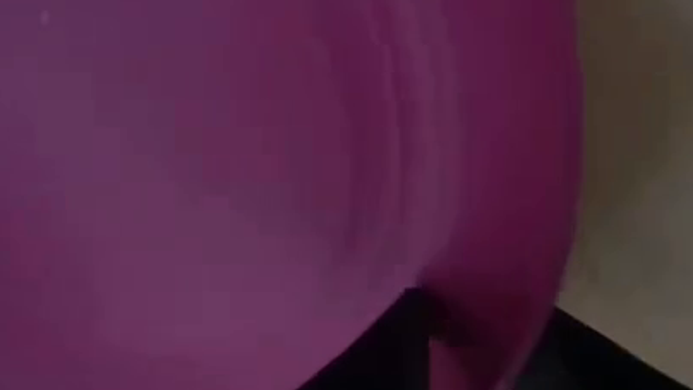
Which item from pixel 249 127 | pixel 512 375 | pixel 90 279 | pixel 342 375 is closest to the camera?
pixel 342 375

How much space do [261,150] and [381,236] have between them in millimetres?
30

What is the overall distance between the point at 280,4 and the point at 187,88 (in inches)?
1.01

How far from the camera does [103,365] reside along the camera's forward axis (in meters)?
0.148

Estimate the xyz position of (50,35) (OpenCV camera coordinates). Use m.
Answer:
(-0.057, -0.031, 0.118)

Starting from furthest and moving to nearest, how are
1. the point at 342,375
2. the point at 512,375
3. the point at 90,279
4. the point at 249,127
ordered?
the point at 90,279 > the point at 249,127 > the point at 512,375 > the point at 342,375

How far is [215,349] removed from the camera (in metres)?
0.137

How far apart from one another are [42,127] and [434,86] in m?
0.085

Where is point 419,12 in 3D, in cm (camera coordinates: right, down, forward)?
(1.3, -3.1, 9.4)

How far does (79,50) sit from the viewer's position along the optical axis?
118 mm

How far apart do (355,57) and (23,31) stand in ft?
0.219

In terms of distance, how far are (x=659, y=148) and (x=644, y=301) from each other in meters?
0.036

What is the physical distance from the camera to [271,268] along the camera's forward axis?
12.5cm

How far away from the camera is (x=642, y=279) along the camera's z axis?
0.353ft

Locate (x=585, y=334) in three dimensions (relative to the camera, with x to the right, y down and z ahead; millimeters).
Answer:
(36, 21, 78)

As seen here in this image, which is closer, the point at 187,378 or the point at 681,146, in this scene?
the point at 681,146

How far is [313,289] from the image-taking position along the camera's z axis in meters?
0.124

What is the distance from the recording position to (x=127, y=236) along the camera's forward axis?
0.133 metres

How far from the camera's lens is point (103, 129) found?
12.4 cm

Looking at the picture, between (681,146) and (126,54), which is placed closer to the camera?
(681,146)

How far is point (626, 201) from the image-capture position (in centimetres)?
10.0

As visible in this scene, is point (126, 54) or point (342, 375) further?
point (126, 54)

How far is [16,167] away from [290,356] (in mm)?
73
